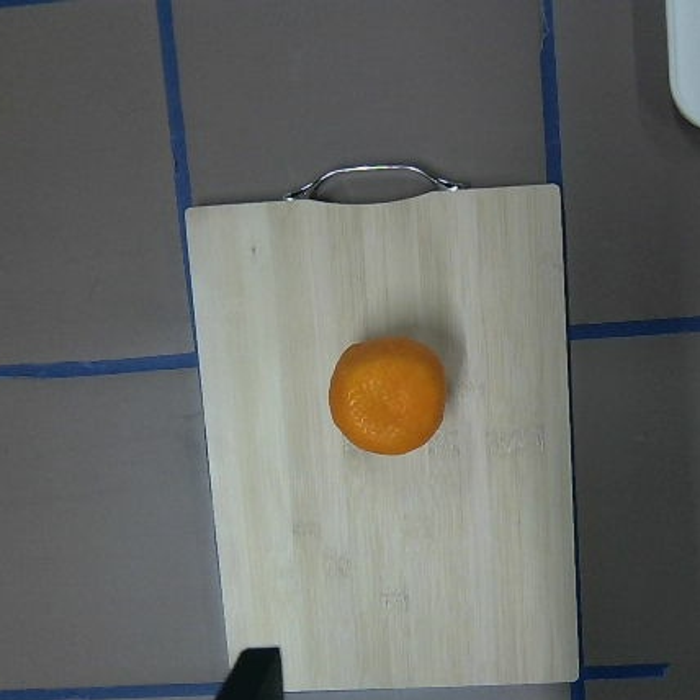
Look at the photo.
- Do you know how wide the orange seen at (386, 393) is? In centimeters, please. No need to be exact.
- ~7 centimeters
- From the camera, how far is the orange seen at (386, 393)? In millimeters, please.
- ~431 millimeters
